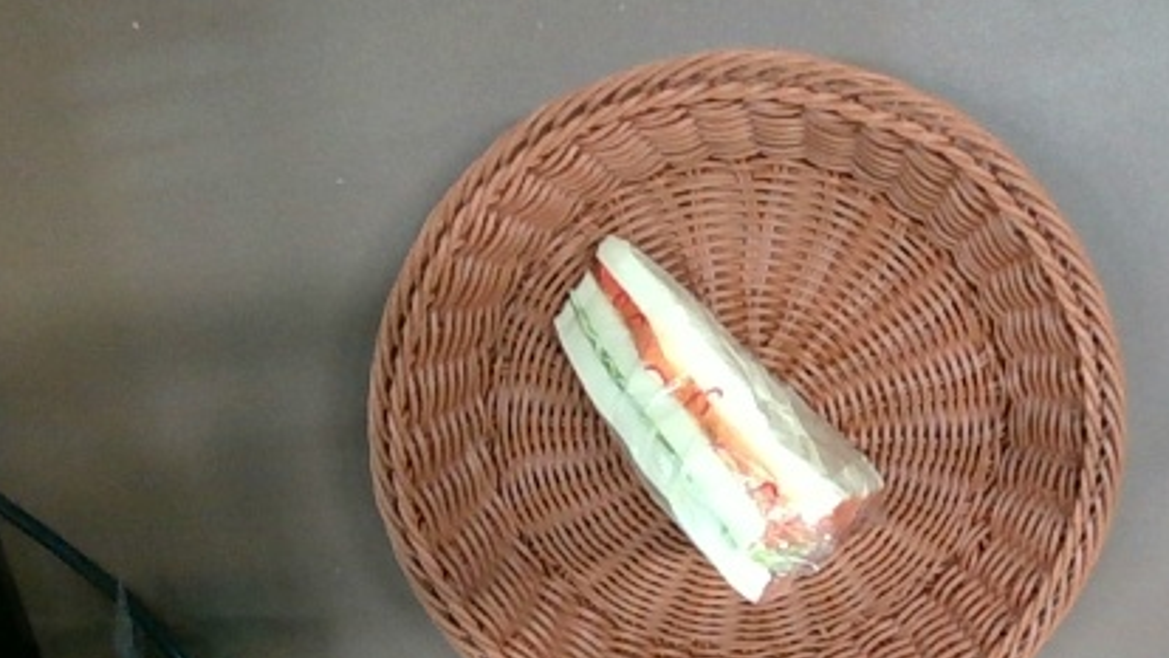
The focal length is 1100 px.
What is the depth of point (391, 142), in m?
0.446
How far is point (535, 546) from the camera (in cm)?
46.8
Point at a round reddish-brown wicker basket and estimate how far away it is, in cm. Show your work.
Location: (487, 529)
Opposite edges: (368, 416), (1122, 416)
Size in the image = 1122 - 368 = 754 px
Actual size ≈ 29.0 cm
Distance from the camera = focal length × actual size / size in the image = 1100 × 29.0 / 754 = 42.3 cm
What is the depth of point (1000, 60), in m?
0.437
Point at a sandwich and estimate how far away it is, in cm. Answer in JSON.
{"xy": [712, 419], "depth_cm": 39.9}
